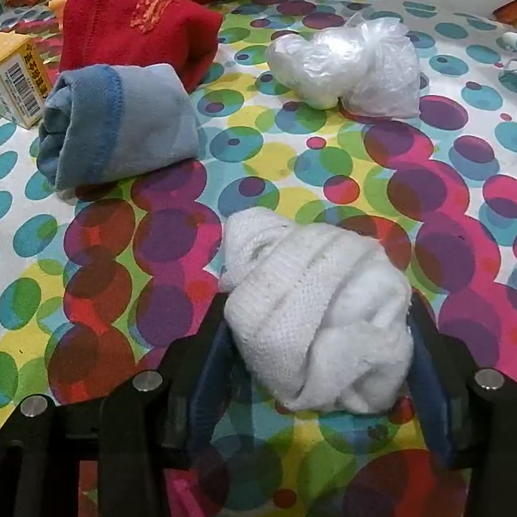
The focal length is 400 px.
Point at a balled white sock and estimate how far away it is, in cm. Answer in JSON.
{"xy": [316, 314], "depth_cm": 9.6}
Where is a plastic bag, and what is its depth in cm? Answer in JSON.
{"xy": [349, 65], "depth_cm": 16.7}
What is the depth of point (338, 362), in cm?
9.1
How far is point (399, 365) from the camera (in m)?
0.091
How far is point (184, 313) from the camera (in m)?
0.129
